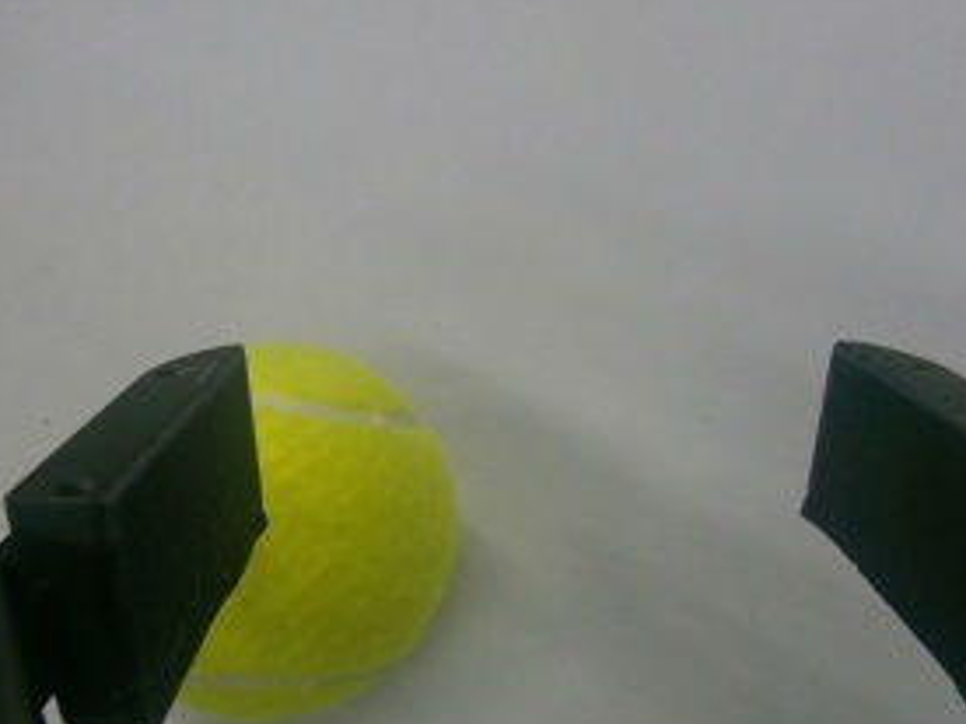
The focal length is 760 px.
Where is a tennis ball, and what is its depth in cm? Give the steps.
Location: (330, 606)
Edge pixels: (301, 710), (369, 367)
Apparent span = sqrt((369 - 301)^2 + (710 - 367)^2) = 350 px
Actual span: about 5.8 cm
Depth = focal length * actual span / apparent span = 760 * 5.8 / 350 = 12.6 cm
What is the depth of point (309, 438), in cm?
11.7
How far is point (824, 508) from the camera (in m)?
0.100
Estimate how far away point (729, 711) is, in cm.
13.6
